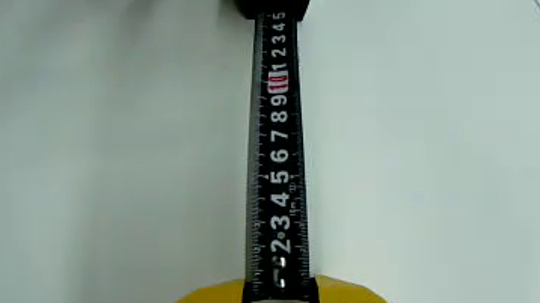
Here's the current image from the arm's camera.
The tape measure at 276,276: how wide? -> About 2.3 centimeters, judging by the image.
